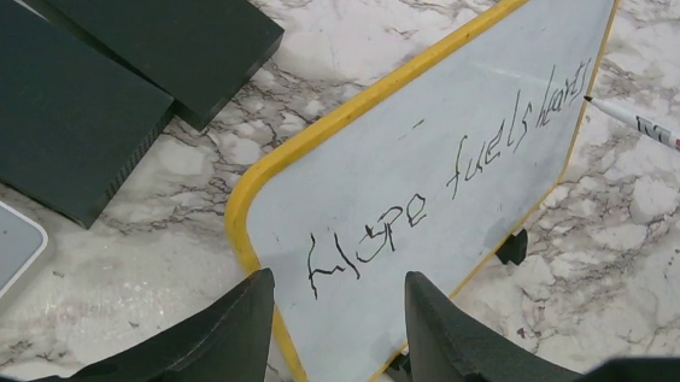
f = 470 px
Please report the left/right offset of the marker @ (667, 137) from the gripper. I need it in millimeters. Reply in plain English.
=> The sideways correction needed to align the end effector with the marker @ (667, 137) is 211 millimeters to the right.
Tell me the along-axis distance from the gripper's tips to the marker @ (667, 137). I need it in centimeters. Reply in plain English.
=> To be level with the marker @ (667, 137), the gripper must still advance 16.0 centimeters.
